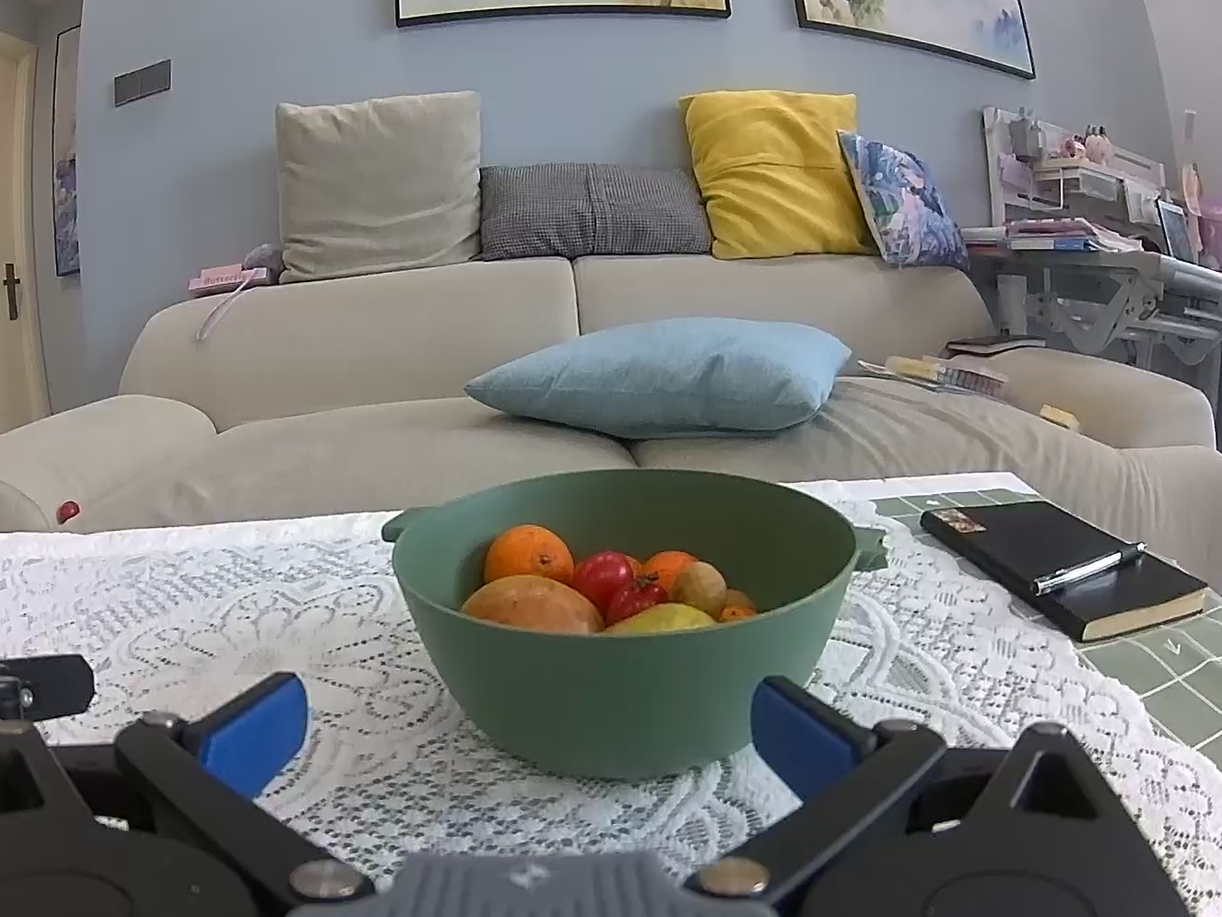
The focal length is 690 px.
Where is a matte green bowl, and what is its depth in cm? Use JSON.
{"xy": [624, 688], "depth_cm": 21.4}
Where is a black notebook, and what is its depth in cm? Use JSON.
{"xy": [1019, 542], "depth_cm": 41.0}
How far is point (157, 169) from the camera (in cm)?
138.6
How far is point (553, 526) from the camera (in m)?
0.380
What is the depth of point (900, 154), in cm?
129.8
